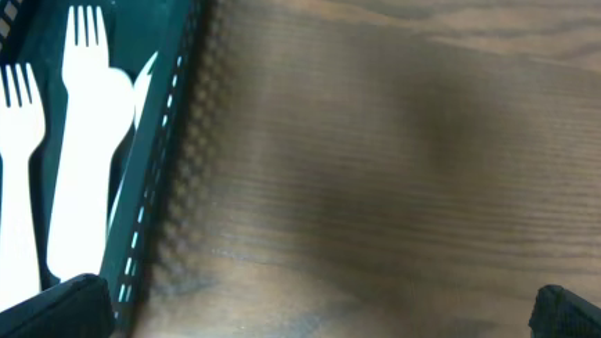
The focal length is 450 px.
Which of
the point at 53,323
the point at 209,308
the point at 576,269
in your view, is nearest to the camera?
the point at 53,323

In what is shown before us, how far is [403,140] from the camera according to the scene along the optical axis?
0.28 metres

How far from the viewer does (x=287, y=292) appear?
0.25m

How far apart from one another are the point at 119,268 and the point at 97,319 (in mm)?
94

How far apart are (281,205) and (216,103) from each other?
77mm

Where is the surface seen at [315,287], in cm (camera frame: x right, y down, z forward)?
(0.8, 6.6, 25.4)

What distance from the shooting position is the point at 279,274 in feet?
0.84

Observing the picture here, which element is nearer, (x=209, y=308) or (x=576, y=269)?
(x=209, y=308)

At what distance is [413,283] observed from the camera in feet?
0.85

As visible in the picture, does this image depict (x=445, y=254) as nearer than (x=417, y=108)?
Yes

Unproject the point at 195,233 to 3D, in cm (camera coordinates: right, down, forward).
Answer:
(-5.9, 3.6, 25.8)

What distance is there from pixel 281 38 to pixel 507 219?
18.6 centimetres

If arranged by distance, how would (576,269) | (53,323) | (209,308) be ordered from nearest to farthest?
(53,323) < (209,308) < (576,269)

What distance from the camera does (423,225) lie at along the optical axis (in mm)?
269

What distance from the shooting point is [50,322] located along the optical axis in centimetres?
8.0

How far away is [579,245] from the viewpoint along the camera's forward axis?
27.2 centimetres

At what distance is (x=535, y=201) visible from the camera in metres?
0.28

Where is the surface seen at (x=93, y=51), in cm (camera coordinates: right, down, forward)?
(-12.8, -7.2, 27.9)

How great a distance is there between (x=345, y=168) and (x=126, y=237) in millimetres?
136

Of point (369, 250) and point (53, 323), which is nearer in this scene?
point (53, 323)

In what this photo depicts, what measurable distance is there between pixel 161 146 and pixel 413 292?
0.16 meters

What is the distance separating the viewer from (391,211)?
270 millimetres

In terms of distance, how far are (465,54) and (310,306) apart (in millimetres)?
199
